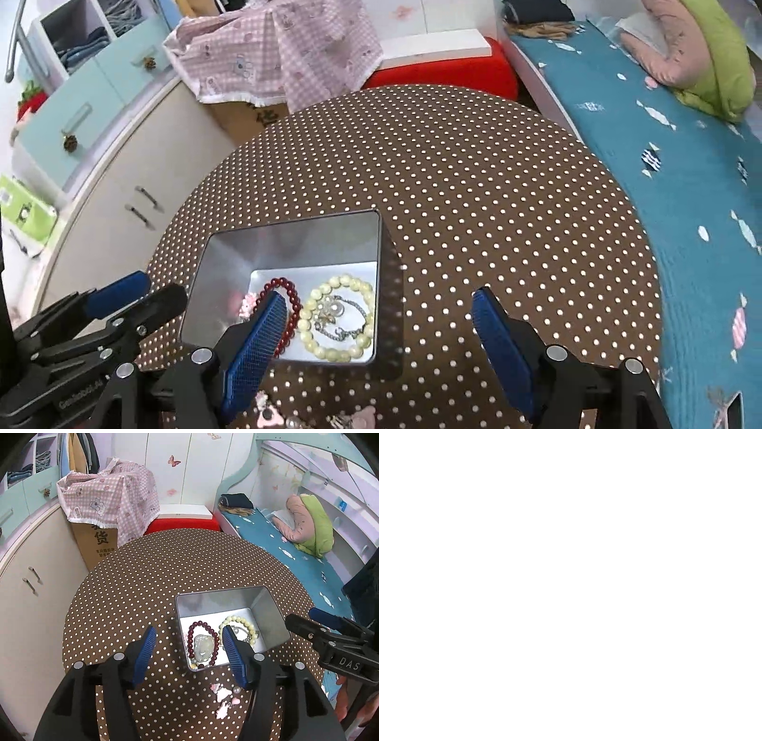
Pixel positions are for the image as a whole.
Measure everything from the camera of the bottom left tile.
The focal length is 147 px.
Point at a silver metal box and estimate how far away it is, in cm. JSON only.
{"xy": [270, 608], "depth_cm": 20.2}
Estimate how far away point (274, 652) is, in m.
0.211
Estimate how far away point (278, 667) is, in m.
0.064
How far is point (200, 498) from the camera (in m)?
1.374
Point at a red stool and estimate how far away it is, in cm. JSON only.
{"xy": [182, 523], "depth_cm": 122.2}
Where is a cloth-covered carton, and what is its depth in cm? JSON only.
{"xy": [106, 504], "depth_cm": 60.9}
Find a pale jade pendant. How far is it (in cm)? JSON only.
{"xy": [203, 645], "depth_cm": 20.9}
